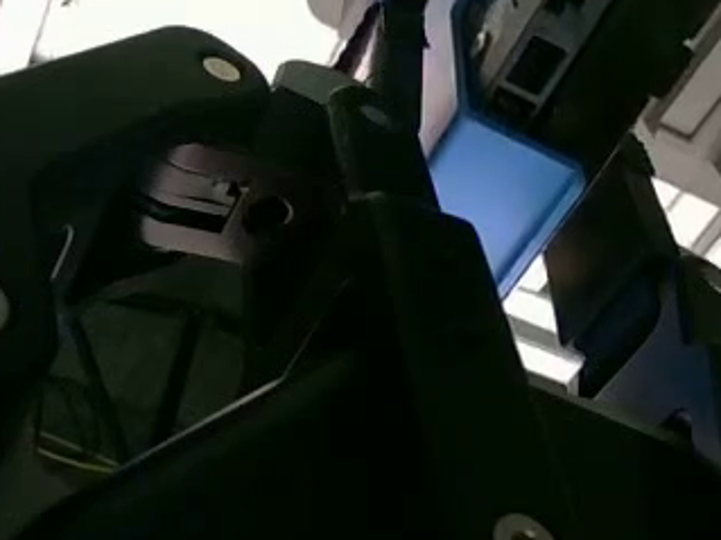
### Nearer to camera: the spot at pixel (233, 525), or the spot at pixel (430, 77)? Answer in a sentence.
The nearer one is the spot at pixel (233, 525).

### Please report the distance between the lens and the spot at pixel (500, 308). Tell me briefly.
Around 8.8 centimetres.

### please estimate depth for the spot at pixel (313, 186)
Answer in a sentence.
That's 11.0 centimetres.

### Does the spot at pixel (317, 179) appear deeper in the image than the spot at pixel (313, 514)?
Yes

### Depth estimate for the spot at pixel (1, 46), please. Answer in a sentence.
I'd say 29.4 centimetres.

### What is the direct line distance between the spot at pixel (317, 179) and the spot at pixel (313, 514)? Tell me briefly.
About 4.9 centimetres, straight-line.

